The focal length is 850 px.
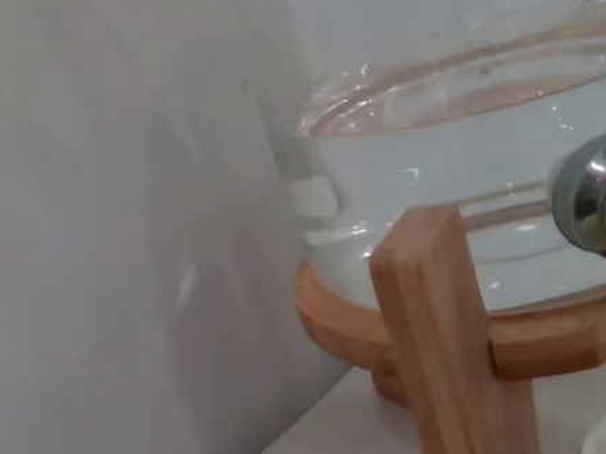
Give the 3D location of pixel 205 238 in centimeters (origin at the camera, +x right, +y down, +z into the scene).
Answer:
(-4.4, 0.5, 37.7)

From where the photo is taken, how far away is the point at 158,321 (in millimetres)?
359

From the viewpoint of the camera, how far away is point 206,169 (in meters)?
0.377

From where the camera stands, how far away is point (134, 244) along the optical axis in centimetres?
34.8

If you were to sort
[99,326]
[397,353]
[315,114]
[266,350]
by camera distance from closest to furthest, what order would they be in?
1. [397,353]
2. [315,114]
3. [99,326]
4. [266,350]

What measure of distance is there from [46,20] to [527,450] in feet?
0.731

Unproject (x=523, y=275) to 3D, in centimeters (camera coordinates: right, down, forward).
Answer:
(6.2, 1.4, 24.7)

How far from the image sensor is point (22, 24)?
30.6cm

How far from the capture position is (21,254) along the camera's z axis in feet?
1.014

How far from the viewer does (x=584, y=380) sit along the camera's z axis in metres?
0.381

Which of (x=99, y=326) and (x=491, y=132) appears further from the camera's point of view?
(x=99, y=326)

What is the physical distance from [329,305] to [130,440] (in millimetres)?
124

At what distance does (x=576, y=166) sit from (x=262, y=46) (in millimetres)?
210

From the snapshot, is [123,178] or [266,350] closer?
[123,178]

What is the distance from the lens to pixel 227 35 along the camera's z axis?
0.383 meters

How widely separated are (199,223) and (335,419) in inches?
4.48

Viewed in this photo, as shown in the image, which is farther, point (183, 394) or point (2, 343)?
point (183, 394)

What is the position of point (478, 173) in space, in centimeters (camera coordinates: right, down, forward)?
(4.7, -1.4, 23.2)

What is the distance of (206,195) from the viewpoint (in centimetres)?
37.7

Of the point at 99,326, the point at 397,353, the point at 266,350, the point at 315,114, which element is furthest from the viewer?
the point at 266,350

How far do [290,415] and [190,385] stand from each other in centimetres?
6.7

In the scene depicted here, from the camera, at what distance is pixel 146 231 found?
35.3 centimetres

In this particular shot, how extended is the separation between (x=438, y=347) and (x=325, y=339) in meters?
0.066
